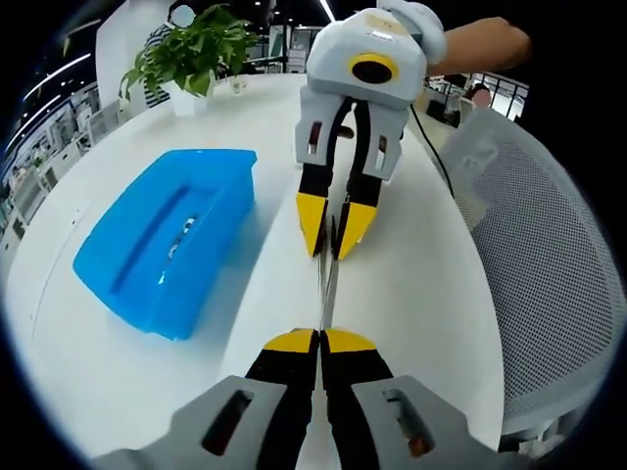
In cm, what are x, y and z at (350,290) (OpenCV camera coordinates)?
(2.4, 4.0, 14.9)

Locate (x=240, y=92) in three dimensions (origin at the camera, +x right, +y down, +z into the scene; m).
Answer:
(-0.275, -0.509, 0.569)

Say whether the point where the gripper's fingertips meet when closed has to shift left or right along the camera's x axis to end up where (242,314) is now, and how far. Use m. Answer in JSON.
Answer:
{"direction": "left", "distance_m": 0.055}

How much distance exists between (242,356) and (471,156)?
0.393 m

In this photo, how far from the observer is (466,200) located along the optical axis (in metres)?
0.254

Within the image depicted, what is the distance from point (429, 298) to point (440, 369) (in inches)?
2.39

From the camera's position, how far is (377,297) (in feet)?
0.480

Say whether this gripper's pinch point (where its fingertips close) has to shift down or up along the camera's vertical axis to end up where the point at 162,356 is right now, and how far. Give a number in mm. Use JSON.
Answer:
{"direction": "down", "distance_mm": 27}

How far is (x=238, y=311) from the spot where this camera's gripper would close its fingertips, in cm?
6.1

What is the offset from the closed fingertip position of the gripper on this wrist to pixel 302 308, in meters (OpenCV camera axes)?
(-0.014, -0.008, 0.021)

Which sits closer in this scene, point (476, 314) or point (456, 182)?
point (476, 314)

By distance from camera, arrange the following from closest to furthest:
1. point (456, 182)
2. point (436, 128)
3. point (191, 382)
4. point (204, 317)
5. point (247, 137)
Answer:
point (191, 382) → point (204, 317) → point (456, 182) → point (247, 137) → point (436, 128)

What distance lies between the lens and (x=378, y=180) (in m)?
0.143

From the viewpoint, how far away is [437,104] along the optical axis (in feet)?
11.841

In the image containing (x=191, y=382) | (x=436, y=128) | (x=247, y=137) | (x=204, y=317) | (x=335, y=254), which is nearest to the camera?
(x=191, y=382)

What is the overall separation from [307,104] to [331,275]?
131 mm

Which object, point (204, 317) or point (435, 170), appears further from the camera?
point (435, 170)

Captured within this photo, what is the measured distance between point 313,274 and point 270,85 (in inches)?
36.82

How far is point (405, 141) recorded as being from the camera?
365 millimetres

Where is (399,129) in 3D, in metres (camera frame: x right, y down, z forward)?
(0.062, -0.081, 0.134)

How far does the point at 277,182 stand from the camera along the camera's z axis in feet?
0.750

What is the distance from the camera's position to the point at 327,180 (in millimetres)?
144

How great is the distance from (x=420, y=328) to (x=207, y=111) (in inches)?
26.17

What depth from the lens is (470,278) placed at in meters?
0.161

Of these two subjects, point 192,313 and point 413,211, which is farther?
point 413,211

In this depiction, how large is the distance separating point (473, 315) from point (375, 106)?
7.59 inches

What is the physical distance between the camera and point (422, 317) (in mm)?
135
